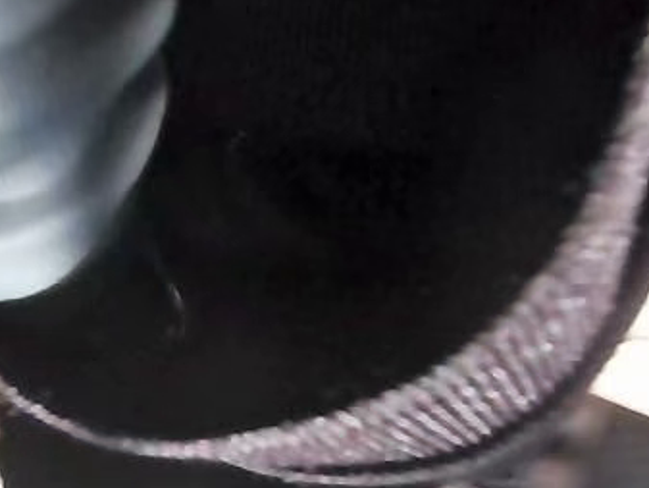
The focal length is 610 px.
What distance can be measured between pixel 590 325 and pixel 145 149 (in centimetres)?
7.0

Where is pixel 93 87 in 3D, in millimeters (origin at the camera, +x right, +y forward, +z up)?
(-25, 64, 17)

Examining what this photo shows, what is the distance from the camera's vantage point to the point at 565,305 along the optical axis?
0.094 m

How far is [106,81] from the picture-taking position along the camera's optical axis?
0.065 meters

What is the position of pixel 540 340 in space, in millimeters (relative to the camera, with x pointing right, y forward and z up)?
(31, 94, -14)

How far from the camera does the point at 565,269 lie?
0.303 feet

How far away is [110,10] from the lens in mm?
63

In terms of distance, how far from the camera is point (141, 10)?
0.220 feet

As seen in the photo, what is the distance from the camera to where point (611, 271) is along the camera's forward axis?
0.318ft

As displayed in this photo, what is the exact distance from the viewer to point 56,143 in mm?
63

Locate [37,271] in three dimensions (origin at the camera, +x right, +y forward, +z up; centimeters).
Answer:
(-3.6, 7.2, -0.3)

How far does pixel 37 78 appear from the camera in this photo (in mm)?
58

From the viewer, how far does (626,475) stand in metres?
0.219
